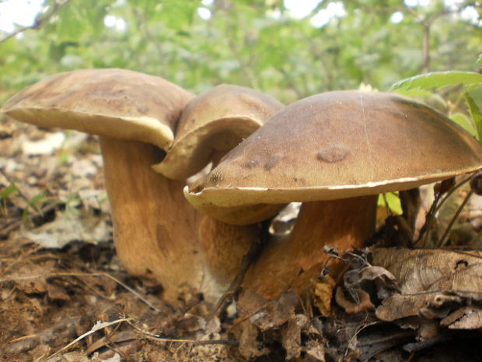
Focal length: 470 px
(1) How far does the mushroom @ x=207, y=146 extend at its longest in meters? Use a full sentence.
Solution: Lengthwise, the mushroom @ x=207, y=146 comes in at around 0.105 meters.
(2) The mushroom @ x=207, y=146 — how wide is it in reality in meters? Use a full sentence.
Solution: Width-wise, the mushroom @ x=207, y=146 comes in at 0.065 meters.
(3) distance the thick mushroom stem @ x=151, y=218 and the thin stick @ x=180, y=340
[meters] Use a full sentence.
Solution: The actual distance between the thick mushroom stem @ x=151, y=218 and the thin stick @ x=180, y=340 is close to 0.077 meters.
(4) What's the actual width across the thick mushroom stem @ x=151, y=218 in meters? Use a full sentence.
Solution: Edge to edge, the thick mushroom stem @ x=151, y=218 spans 0.044 meters.
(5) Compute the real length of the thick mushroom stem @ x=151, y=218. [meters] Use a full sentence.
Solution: The true length of the thick mushroom stem @ x=151, y=218, not its pixel size, is 0.090 meters.
